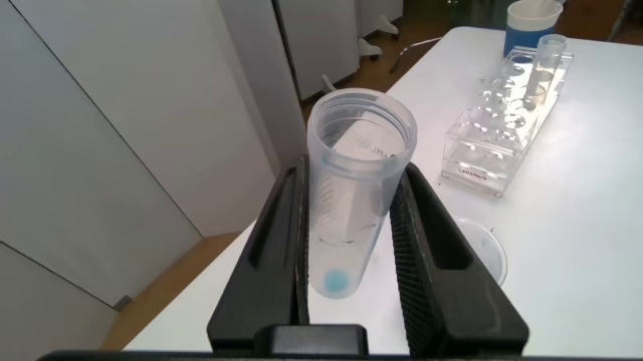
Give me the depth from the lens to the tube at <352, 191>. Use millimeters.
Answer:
101 mm.
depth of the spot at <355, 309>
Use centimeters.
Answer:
34.5 cm.
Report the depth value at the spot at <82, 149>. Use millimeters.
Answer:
904 mm.
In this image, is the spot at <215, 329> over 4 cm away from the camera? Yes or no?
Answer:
Yes.
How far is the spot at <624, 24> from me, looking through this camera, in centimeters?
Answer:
162.8 cm.
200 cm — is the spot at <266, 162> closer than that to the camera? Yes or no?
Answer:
Yes.
